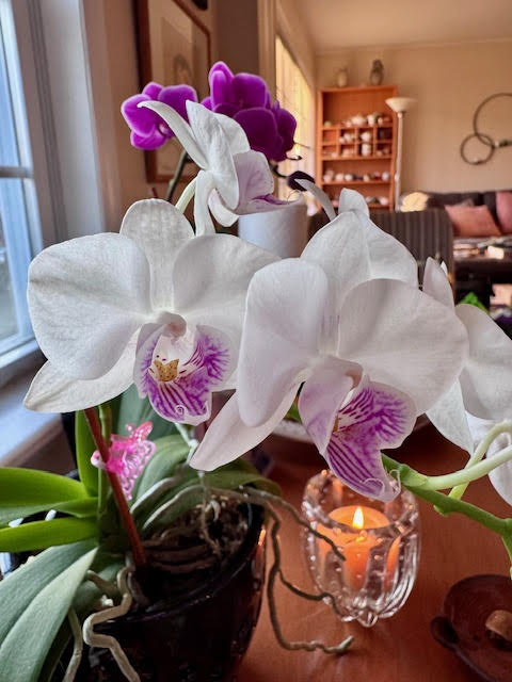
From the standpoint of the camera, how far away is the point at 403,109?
494 centimetres

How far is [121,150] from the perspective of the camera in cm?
113

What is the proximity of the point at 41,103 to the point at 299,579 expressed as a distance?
0.91 meters

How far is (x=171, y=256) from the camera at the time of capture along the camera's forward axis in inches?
9.0

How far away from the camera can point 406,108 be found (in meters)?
4.93

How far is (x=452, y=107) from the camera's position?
5.55 metres

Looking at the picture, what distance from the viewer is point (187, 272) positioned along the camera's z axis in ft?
0.71

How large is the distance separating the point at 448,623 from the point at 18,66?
1024 mm

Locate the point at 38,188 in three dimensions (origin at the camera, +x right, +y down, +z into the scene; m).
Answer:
(-0.40, -0.28, 1.02)

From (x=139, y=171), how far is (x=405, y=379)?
1.16 meters

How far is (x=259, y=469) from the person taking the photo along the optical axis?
30.7 inches

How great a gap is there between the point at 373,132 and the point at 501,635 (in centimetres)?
566

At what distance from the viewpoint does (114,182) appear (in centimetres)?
107

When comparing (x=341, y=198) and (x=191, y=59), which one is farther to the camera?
(x=191, y=59)

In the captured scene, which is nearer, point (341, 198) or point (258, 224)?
point (341, 198)

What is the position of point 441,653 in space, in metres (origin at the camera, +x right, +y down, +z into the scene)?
(0.16, 0.28, 0.49)

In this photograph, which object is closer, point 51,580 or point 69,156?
point 51,580

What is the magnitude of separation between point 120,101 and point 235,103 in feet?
2.63

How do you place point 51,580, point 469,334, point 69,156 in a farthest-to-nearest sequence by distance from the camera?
point 69,156, point 51,580, point 469,334

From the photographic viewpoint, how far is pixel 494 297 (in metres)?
3.77

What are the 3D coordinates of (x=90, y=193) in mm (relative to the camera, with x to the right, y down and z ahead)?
(-309, -276, 1037)

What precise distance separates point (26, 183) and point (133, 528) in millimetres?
819

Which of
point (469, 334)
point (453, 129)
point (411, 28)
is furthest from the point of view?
point (453, 129)
